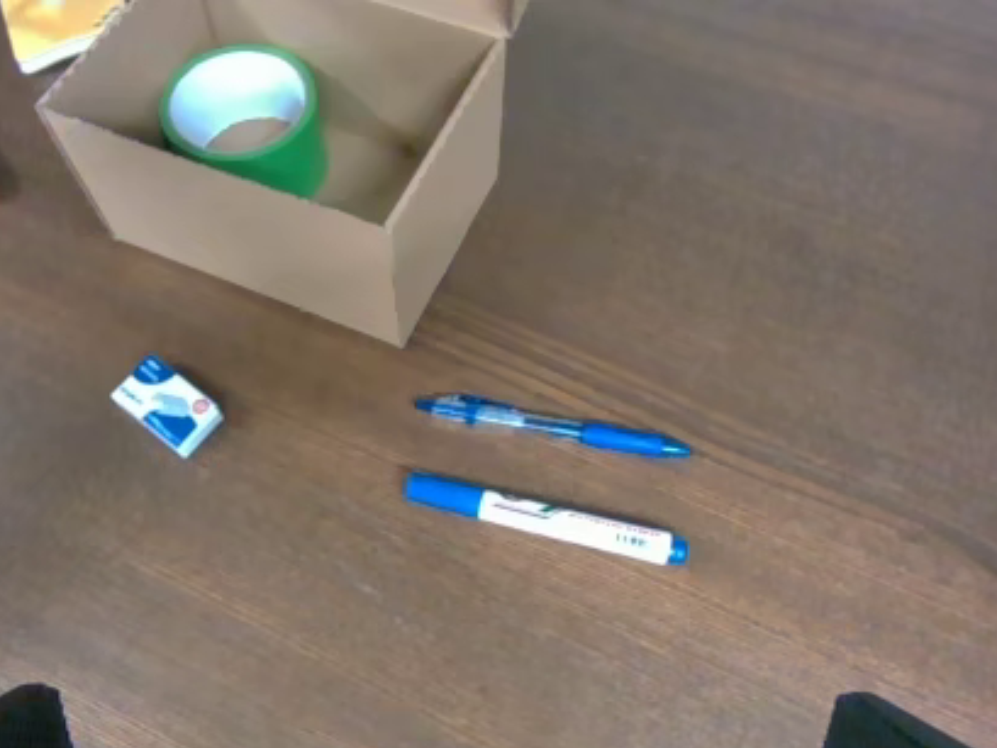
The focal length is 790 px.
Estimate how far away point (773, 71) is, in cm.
52.3
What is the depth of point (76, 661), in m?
0.372
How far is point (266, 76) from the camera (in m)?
0.467
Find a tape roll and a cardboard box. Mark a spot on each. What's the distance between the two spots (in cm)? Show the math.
Tape roll: at (247, 84), depth ≈ 47.0 cm
Cardboard box: at (344, 254), depth ≈ 37.4 cm
Gap across the image ≈ 14.3 cm
Depth gap = 47.0 - 37.4 = 9.6 cm
Distance = √(gap across the image² + depth gap²) = √(14.3² + 9.6²) = 17.2 cm
